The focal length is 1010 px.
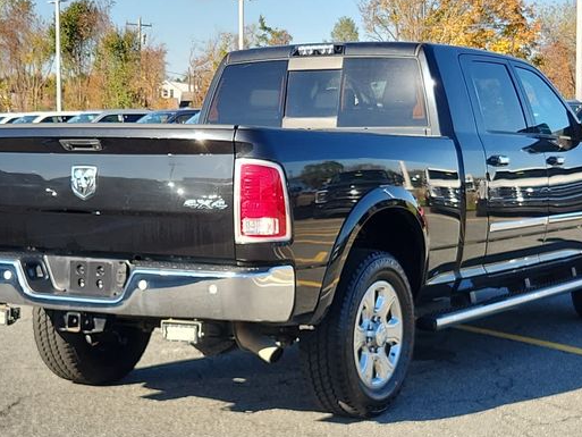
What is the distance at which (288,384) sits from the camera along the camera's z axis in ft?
19.0

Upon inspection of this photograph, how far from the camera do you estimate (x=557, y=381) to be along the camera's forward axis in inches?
230

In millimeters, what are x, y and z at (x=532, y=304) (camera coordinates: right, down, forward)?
(2059, 735, 8610)

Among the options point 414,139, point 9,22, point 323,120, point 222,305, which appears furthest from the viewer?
point 9,22

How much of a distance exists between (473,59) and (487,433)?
2.62 metres

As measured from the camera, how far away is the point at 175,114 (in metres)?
21.4

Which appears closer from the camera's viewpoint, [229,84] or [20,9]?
[229,84]

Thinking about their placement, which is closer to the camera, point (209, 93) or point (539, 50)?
point (209, 93)

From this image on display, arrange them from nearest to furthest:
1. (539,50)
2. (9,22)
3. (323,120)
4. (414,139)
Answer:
(414,139)
(323,120)
(539,50)
(9,22)

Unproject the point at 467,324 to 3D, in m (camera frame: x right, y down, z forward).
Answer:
(1.35, 0.80, 7.70)

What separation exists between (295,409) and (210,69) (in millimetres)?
41061

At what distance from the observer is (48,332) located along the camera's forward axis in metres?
5.52

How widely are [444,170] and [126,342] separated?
2.04 metres

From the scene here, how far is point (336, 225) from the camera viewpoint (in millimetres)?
4700

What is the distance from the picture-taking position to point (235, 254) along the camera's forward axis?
4.34 meters

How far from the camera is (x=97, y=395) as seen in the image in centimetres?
550

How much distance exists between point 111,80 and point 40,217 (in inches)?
1731

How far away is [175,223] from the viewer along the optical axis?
4.44 metres

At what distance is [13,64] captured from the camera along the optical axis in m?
53.1

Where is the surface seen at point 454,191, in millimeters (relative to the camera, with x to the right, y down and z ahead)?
(920, -153, 5699)

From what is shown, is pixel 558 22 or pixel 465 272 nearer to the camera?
pixel 465 272

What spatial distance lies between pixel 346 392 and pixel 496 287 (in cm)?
196

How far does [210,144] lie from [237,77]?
271cm
